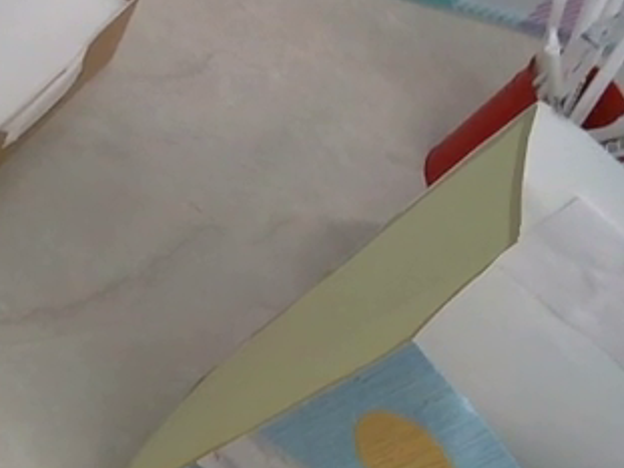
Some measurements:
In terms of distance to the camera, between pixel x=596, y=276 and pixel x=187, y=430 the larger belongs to pixel x=187, y=430.
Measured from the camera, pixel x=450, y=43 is 29.4 inches away.
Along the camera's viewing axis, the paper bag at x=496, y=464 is 7.2 inches out.
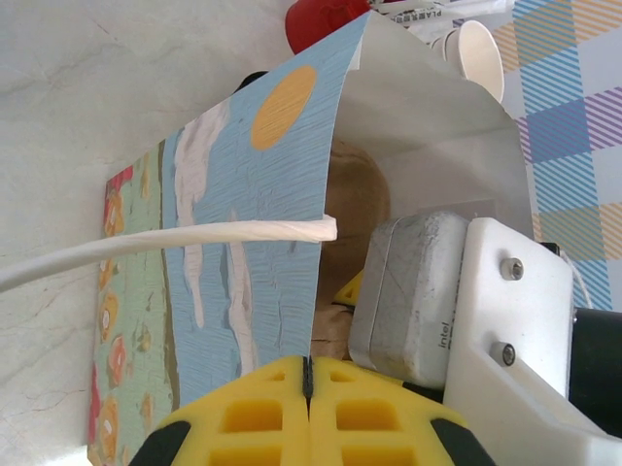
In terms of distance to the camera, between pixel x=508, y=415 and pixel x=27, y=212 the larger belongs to pixel x=27, y=212.
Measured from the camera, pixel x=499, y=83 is 15.5 inches away.
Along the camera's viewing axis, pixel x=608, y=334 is 4.8 inches out.
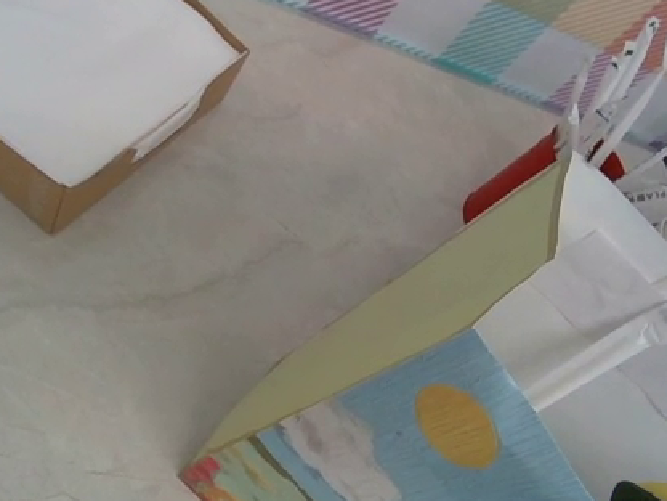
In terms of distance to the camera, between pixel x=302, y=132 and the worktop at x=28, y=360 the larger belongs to pixel x=302, y=132.
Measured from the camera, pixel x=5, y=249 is 15.3 inches away.
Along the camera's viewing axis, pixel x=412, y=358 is 7.8 inches out.
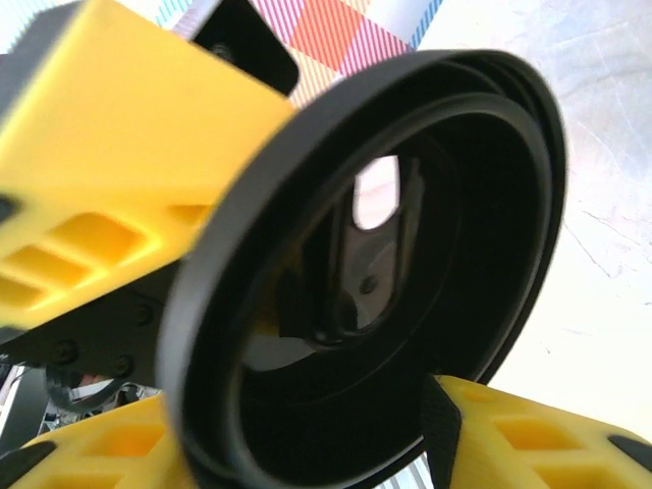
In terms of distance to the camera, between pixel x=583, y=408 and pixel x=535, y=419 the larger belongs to pixel x=583, y=408.
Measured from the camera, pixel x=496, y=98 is 2.6 inches away.
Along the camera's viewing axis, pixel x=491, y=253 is 4.0 inches out.
